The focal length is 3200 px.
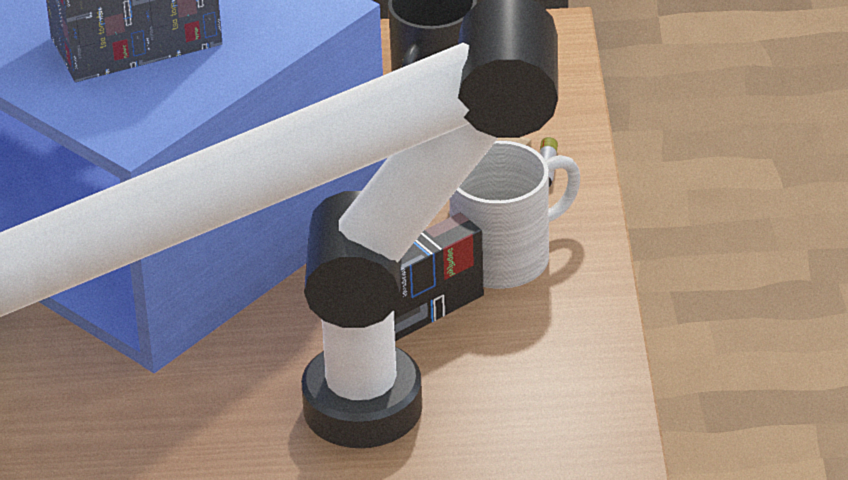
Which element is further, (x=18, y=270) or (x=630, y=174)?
(x=630, y=174)

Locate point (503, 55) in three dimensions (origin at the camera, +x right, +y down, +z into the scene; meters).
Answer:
(0.053, -0.123, 2.134)

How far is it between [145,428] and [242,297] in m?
0.149

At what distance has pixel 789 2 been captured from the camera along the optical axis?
3.904 metres

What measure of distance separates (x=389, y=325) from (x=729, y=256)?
1.275 m

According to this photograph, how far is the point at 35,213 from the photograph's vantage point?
8.399ft

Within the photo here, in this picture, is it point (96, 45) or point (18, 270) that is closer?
point (18, 270)

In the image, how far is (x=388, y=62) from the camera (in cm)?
272.2

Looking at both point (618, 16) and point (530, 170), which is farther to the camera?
point (618, 16)

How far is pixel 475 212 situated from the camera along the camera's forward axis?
244.8cm

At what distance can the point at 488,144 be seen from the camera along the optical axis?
2.200 metres

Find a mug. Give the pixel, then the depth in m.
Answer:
(513, 210), 2.443 m

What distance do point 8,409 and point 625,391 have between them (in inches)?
18.22

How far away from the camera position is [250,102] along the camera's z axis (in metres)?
2.378

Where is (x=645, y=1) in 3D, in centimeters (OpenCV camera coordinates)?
(27.1, -29.2, 391.5)

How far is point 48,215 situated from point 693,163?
1619mm

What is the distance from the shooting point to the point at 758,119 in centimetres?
372.8

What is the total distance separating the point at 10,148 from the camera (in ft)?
8.615
